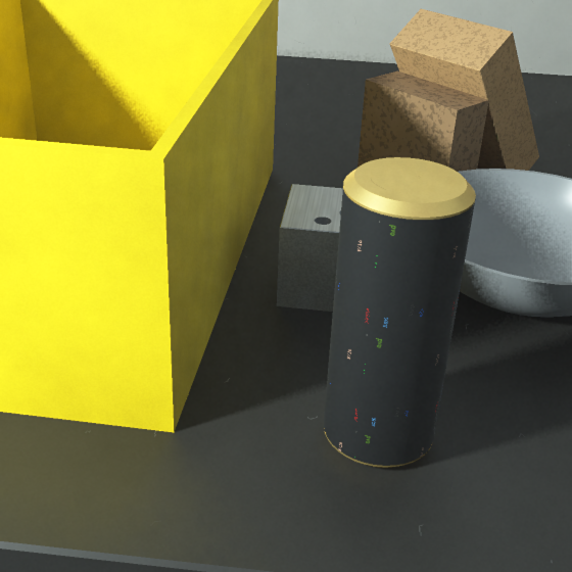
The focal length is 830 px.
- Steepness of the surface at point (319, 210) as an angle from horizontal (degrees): 0
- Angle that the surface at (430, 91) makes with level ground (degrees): 0
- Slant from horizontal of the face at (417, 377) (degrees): 90
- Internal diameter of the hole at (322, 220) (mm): 10
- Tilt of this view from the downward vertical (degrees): 59
